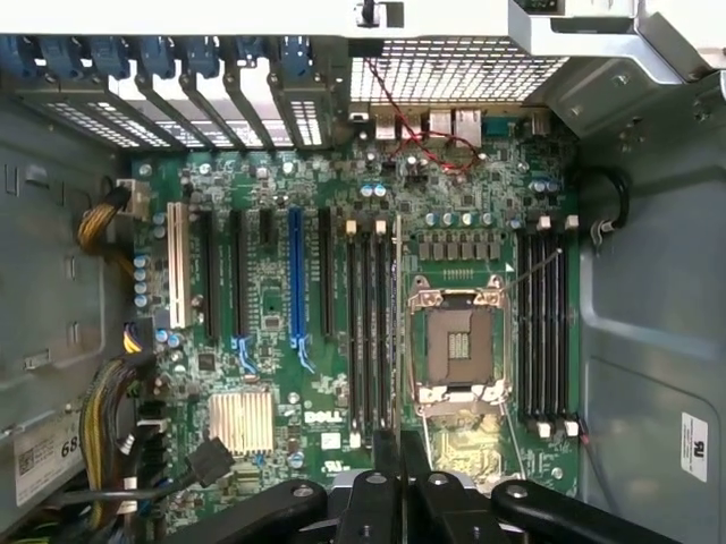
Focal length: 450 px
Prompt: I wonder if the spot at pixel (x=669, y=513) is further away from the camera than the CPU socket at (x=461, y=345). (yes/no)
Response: No.

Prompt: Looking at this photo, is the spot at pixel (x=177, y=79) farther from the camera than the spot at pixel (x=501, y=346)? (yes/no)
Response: No.

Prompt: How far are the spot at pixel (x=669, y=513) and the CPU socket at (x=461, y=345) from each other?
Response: 151 mm.

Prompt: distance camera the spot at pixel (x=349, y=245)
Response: 320 mm.

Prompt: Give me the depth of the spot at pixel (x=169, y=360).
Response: 319 mm.

